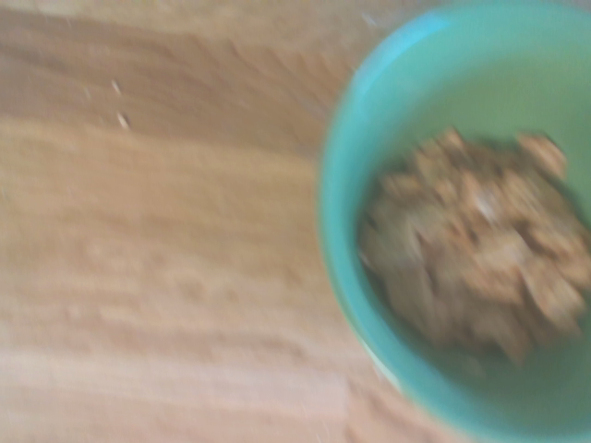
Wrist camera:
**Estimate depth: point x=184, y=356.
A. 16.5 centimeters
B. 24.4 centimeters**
B

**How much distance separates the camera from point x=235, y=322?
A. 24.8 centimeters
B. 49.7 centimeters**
A

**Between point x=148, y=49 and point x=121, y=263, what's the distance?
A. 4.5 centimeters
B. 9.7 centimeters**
B

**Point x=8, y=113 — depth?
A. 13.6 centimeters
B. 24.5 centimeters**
B

